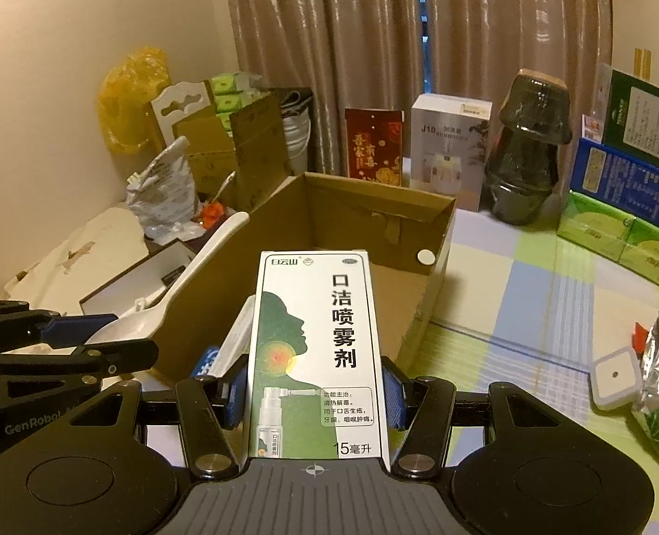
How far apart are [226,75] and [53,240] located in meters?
1.053

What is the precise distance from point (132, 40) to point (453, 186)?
1590mm

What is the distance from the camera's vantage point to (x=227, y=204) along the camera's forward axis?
4.013 ft

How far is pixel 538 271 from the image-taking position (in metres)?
0.465

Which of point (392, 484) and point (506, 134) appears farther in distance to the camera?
point (506, 134)

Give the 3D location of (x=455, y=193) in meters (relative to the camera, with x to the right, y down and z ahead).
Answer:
(0.228, -0.134, 0.590)

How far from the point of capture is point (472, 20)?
1087 mm

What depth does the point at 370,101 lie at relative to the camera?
1.541 metres

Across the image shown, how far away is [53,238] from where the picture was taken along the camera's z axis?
118.6 centimetres

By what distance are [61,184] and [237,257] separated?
1352 mm

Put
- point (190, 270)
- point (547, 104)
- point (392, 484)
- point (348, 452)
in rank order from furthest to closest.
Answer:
point (547, 104), point (190, 270), point (348, 452), point (392, 484)

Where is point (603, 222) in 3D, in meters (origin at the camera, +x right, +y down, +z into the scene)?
(0.457, -0.079, 0.441)

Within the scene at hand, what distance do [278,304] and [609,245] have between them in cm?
59.3

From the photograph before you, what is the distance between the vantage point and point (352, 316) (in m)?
0.134

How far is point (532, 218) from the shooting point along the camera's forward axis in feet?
1.783

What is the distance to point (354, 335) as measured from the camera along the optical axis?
0.421 ft

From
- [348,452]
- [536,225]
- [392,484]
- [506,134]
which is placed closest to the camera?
[392,484]

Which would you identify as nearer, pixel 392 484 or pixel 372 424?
pixel 392 484

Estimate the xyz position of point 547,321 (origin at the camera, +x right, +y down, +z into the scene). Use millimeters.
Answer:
(290, 69, 391)

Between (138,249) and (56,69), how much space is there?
90.3 centimetres

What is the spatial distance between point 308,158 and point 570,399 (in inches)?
66.52

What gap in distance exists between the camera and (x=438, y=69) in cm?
127.0

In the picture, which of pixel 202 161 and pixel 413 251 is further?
pixel 202 161
